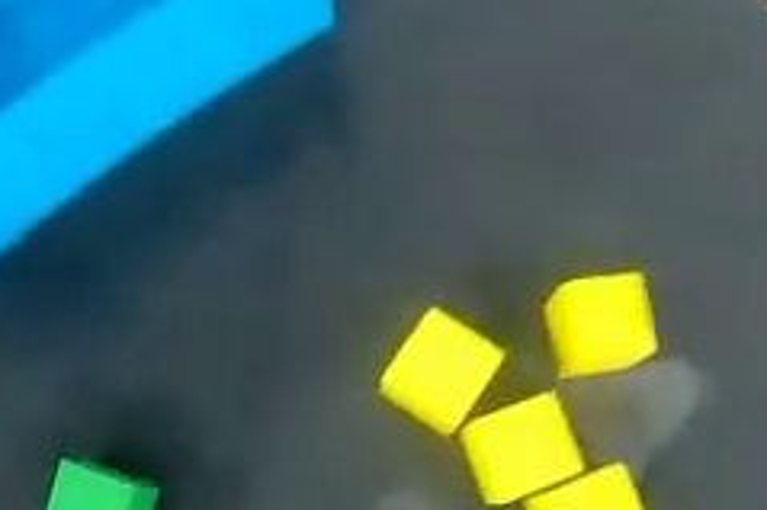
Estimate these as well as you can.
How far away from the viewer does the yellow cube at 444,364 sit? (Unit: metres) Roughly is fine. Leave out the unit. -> 0.22
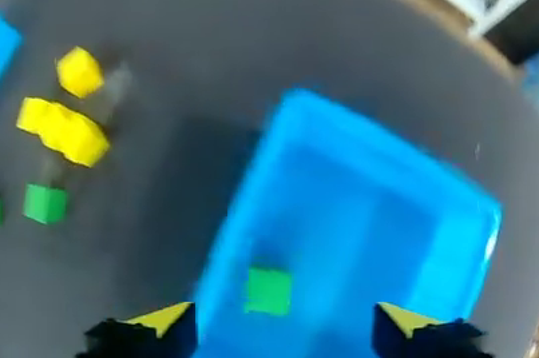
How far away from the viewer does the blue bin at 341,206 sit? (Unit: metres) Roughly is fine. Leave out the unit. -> 0.22
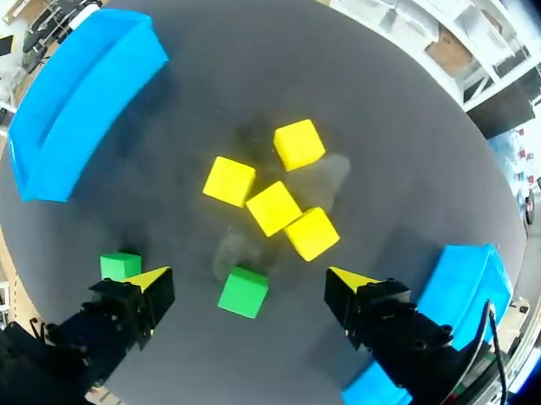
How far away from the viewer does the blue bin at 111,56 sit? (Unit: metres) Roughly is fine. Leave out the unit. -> 0.13
